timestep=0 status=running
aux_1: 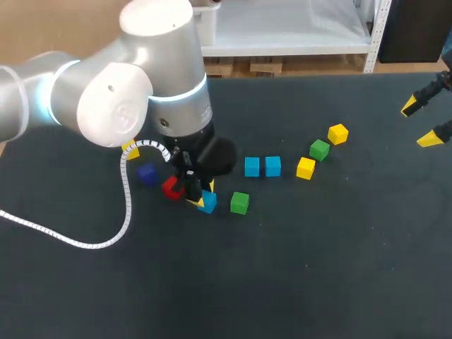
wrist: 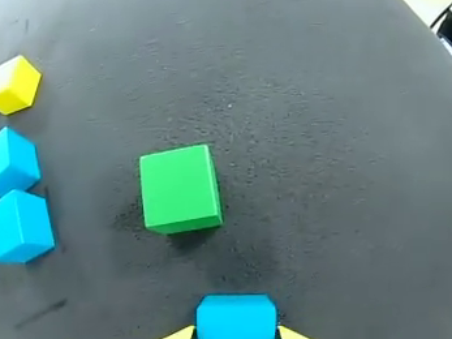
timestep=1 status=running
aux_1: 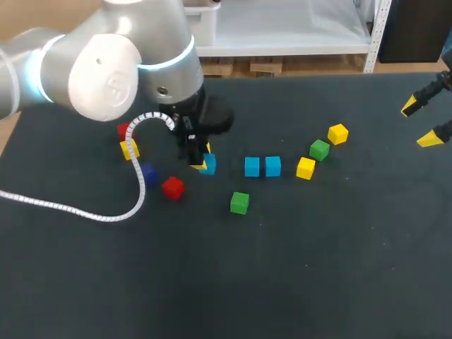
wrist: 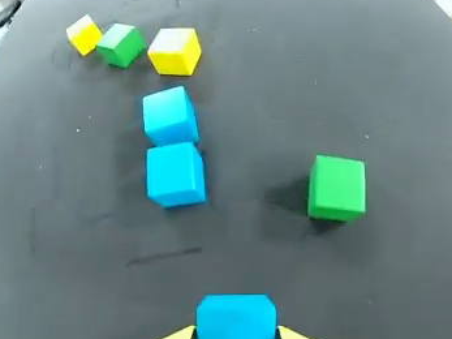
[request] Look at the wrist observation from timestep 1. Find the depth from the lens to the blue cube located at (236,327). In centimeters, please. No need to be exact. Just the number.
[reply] 9
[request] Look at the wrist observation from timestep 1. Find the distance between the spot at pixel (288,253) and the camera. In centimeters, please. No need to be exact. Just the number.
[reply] 16
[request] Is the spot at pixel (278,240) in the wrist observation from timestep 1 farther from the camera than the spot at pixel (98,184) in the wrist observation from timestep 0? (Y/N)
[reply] Y
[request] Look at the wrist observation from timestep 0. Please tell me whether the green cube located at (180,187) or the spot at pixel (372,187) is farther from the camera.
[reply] spot at pixel (372,187)
